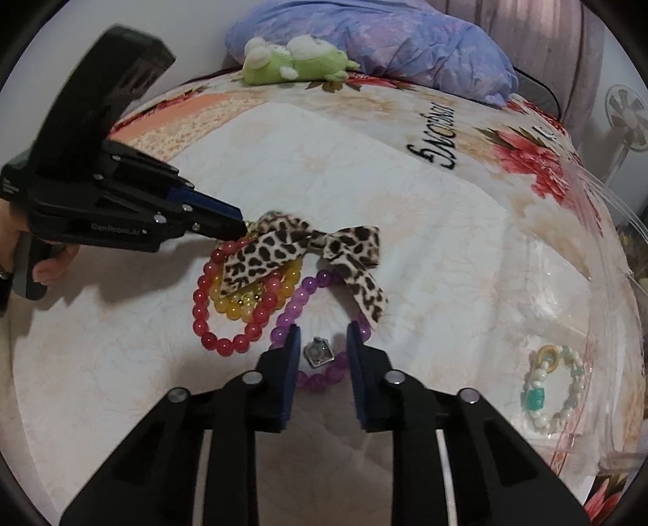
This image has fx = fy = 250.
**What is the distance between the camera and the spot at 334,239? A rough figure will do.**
155 mm

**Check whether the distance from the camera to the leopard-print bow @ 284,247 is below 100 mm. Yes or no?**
No

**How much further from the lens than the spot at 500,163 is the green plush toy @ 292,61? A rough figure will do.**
114 mm

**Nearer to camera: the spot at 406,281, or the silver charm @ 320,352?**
The silver charm @ 320,352

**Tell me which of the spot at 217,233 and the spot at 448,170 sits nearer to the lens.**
The spot at 217,233

